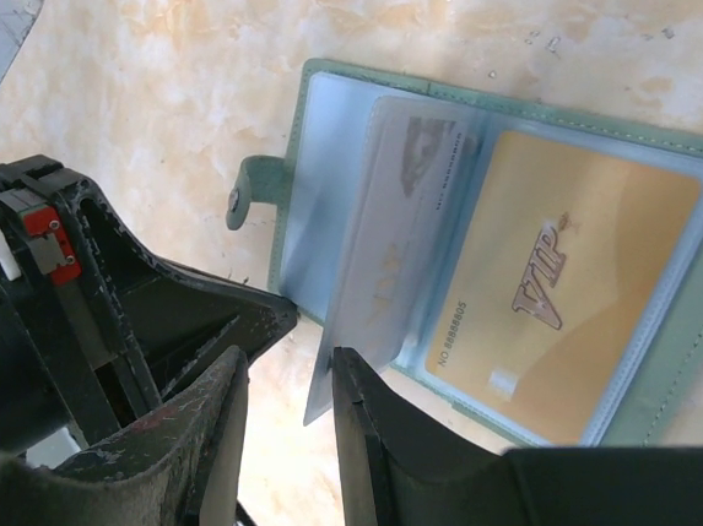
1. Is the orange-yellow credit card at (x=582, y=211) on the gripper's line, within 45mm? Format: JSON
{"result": false}
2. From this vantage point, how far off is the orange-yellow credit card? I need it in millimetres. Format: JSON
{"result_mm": 156}
